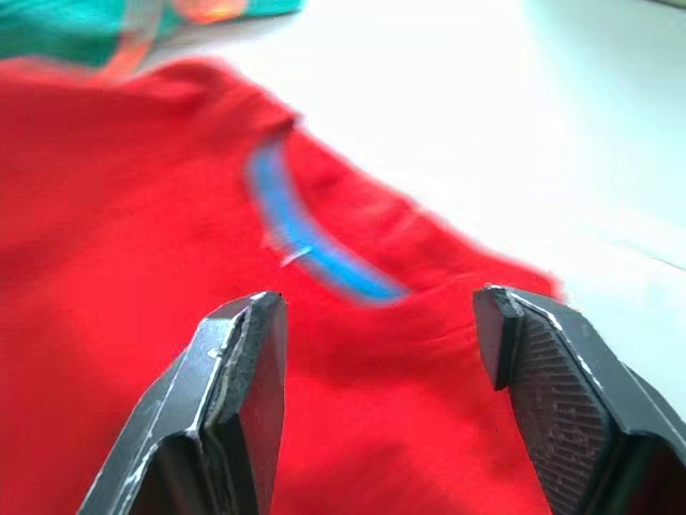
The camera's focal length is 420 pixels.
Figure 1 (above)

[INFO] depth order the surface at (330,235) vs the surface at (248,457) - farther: surface at (330,235)
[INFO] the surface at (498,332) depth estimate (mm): 83
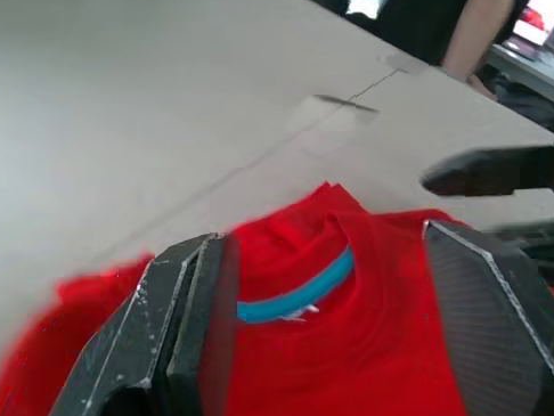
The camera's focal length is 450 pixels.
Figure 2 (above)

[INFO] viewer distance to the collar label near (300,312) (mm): 181
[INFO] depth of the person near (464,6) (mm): 898
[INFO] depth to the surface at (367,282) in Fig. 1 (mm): 144
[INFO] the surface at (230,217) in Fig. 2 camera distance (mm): 218
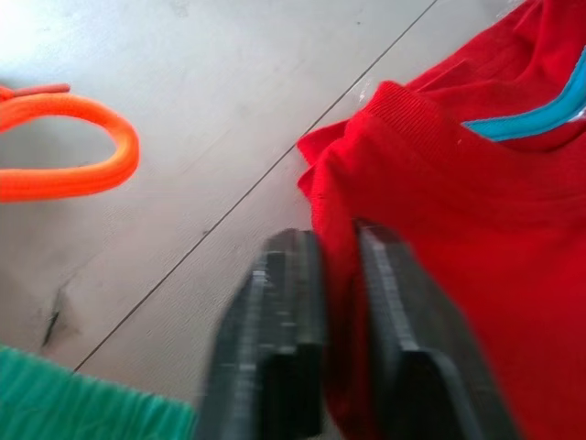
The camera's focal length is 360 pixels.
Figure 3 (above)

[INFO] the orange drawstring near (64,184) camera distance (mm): 73
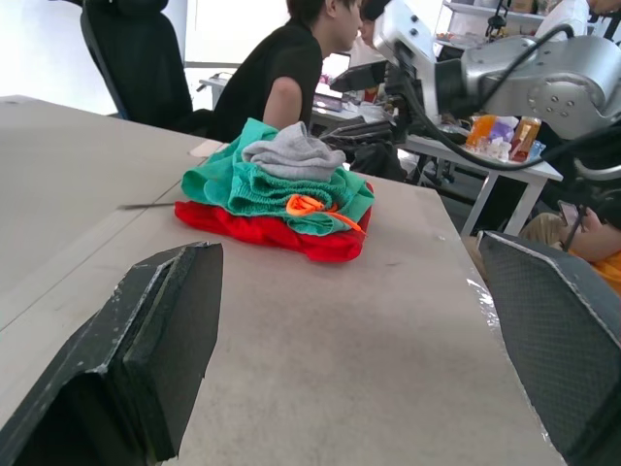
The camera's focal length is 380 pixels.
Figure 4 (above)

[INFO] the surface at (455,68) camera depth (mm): 336
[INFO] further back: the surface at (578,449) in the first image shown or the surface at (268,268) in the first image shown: surface at (268,268) in the first image shown
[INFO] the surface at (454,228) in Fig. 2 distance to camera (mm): 90
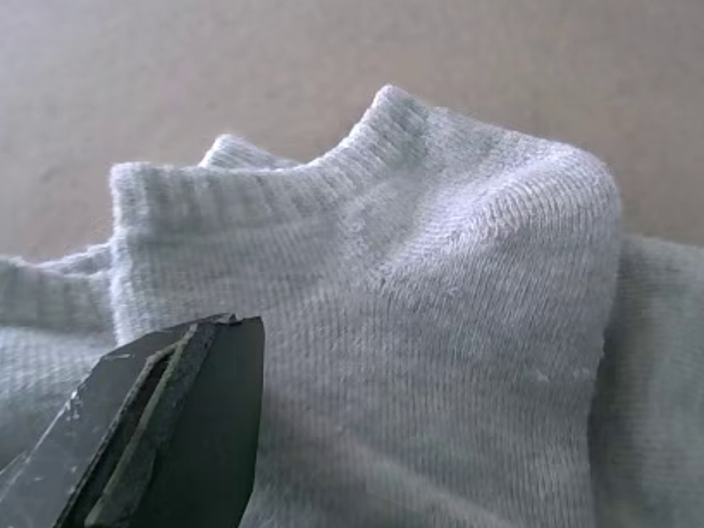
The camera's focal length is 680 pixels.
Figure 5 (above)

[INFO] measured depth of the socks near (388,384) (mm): 106
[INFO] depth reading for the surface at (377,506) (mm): 93
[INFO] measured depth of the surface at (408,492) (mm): 94
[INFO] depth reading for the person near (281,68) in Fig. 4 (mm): 920
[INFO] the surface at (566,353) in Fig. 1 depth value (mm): 66
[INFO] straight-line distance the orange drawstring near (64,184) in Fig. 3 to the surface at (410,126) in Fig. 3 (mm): 87
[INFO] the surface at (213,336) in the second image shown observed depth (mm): 66
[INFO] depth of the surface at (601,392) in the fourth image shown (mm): 61
